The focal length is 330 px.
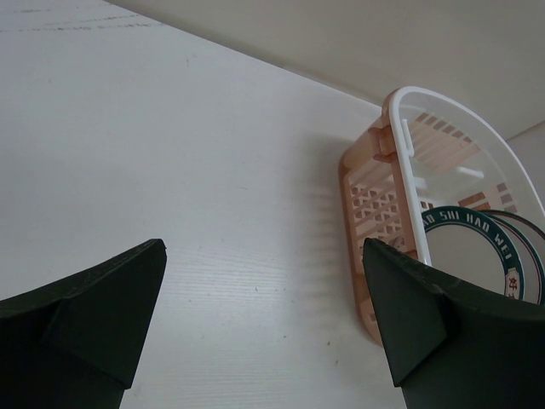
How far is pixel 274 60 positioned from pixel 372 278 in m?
0.58

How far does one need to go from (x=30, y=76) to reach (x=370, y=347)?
58.9 cm

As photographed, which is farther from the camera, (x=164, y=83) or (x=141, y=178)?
(x=164, y=83)

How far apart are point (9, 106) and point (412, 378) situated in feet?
1.60

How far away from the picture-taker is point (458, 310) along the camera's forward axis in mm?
73

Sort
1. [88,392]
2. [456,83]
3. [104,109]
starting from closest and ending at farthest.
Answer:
1. [88,392]
2. [104,109]
3. [456,83]

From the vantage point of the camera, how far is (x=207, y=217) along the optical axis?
1.477ft

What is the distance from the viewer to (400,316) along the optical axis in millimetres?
106

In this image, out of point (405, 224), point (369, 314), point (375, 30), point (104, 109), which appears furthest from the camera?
point (375, 30)

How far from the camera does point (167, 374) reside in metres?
0.36

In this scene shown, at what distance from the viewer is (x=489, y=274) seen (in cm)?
41.5

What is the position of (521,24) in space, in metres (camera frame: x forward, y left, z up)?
(0.571, -0.426, 0.320)

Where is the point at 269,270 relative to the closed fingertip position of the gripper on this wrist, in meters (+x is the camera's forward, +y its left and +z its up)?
(0.316, 0.002, -0.069)

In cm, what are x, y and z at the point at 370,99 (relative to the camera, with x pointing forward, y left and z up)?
(72.5, -20.8, 24.0)

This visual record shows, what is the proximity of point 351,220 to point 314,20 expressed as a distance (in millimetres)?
340

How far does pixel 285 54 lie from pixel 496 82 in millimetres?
455

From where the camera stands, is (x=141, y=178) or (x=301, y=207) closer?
(x=141, y=178)

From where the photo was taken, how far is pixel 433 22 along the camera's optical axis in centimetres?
56.3

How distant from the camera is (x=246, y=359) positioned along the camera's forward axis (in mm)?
407

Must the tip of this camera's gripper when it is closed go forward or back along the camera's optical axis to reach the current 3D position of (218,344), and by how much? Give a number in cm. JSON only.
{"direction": "forward", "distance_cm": 24.9}

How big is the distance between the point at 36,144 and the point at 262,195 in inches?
11.51

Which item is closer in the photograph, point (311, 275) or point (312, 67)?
point (311, 275)

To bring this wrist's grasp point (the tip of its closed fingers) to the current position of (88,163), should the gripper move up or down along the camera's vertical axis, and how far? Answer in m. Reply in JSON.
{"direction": "up", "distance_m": 0.073}

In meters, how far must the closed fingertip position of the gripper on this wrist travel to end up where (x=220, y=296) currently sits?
0.29

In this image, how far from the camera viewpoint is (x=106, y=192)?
15.84 inches

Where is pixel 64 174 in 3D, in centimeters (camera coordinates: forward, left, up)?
(38.8, 24.8, 4.1)

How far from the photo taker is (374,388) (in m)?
0.47
